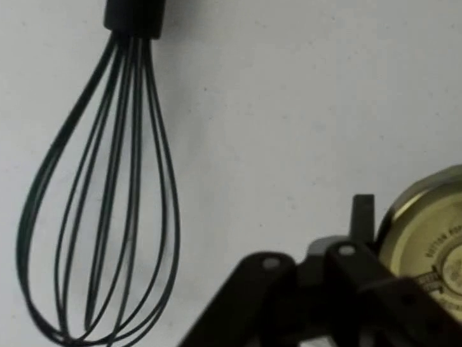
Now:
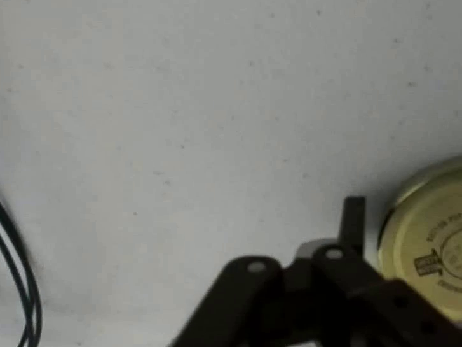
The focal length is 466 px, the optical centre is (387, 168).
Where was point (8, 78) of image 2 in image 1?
[212, 110]
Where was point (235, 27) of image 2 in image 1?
[379, 110]
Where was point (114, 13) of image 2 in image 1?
[302, 84]
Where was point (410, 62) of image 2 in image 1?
out of view
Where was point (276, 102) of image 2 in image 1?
[391, 165]
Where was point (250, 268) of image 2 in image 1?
on the gripper
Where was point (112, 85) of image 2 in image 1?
[282, 130]
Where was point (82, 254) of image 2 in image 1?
[206, 249]
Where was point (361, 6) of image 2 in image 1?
out of view
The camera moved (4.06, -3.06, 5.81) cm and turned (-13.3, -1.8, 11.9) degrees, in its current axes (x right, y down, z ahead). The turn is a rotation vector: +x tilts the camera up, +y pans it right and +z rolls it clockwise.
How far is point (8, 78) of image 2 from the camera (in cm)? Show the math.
Match in image 1: (212, 110)
Lens distortion: small
Without the rotation = (212, 110) rotated by (13.3, 1.8, -11.9) degrees = (201, 35)
Shift in x = 201 - 8 = 193 px
Pixels from centre = 201 - 387 = -186 px
Depth = (focal length × move right - pixels from centre × move ahead) / shift = (466 × 4.06 - (-186) × 5.81) / 193 = (1891.96 - (-1080.66)) / 193 = 2972.62 / 193 = 15.4 cm
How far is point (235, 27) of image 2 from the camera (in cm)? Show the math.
Match in image 1: (379, 110)
Lens distortion: small
Without the rotation = (379, 110) rotated by (13.3, 1.8, -11.9) degrees = (369, -3)
Shift in x = 369 - 235 = 134 px
Pixels from centre = 369 - 387 = -18 px
Depth = (focal length × move right - pixels from centre × move ahead) / shift = (466 × 4.06 - (-18) × 5.81) / 134 = (1891.96 - (-104.58)) / 134 = 1996.54 / 134 = 14.9 cm
